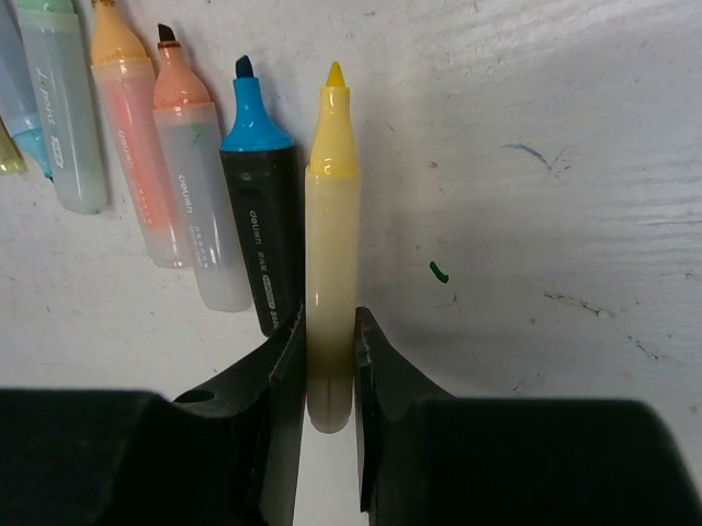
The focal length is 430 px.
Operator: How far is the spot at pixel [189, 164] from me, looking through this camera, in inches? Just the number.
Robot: 5.9
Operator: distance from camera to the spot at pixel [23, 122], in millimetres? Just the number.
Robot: 180
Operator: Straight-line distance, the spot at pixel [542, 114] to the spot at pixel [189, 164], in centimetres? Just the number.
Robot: 11.3
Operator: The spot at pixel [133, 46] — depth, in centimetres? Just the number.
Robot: 14.6
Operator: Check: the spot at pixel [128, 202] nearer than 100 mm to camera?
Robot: No.
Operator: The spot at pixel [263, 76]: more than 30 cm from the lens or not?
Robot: No.
